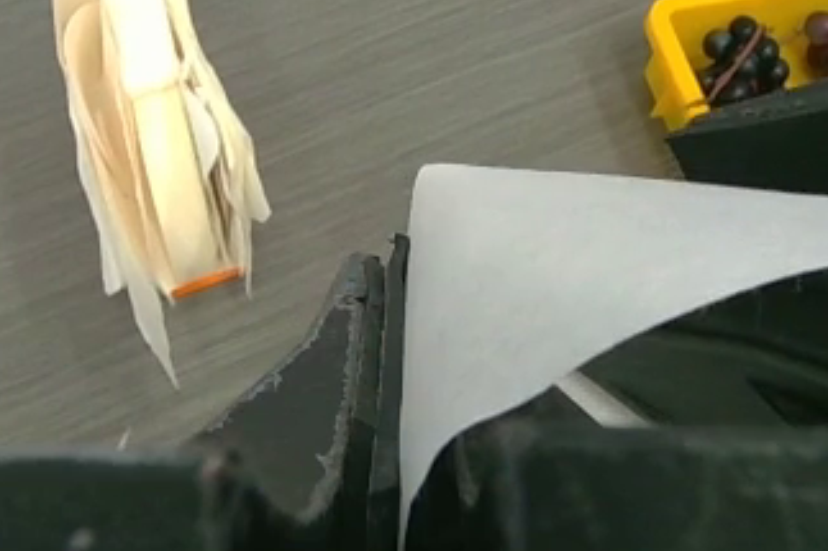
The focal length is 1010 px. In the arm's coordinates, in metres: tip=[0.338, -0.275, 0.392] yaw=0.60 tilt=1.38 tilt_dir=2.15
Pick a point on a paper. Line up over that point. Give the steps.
Paper: at (162, 147)
Going straight down, the gripper lands at: (407, 287)
Gap right in the picture ≈ -0.086 m
Gap up in the picture ≈ 0.177 m
Picture right, in the arm's axes = (cos(yaw), sin(yaw)) = (cos(0.60), sin(0.60)) = (0.825, 0.565)
Picture up, in the arm's axes = (-sin(yaw), cos(yaw)) = (-0.565, 0.825)
Move = gap right × picture right + gap up × picture up = -0.086 × (0.825, 0.565) + 0.177 × (-0.565, 0.825) = (-0.171, 0.097) m
Goal = tip + move = (0.338, -0.275) + (-0.171, 0.097) = (0.167, -0.178) m
Distance to move = √((-0.171)² + 0.097²) = 0.197 m
Lined up already (within 0.02 m)? 0.197 ≥ 0.02, so no
